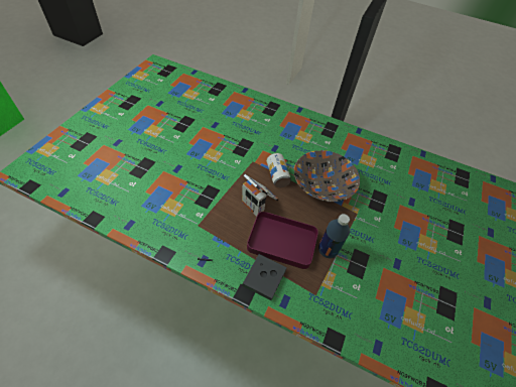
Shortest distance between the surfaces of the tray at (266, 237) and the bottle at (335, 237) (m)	0.014 m
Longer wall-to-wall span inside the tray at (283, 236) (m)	0.206 m
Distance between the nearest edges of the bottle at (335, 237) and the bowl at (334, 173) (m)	0.115 m
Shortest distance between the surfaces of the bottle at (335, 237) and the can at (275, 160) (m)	0.245 m
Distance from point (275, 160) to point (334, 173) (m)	0.237 m
